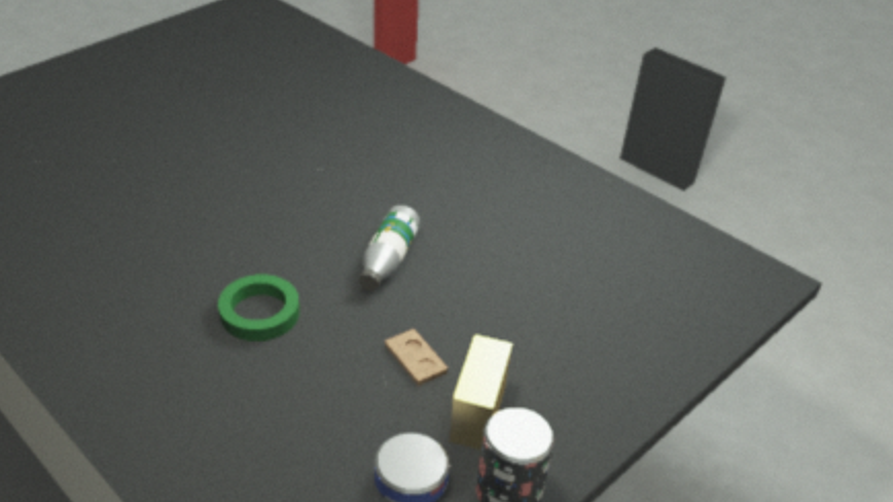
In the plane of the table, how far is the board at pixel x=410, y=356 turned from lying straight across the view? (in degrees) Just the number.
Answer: 56
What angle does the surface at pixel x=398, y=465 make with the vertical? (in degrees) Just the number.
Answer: 90
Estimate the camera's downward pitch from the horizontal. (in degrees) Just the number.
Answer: 40
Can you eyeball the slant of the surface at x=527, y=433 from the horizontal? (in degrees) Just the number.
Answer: 0
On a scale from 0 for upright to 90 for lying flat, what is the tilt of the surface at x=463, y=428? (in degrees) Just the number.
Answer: 0
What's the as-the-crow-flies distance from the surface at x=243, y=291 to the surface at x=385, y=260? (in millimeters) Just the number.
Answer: 204
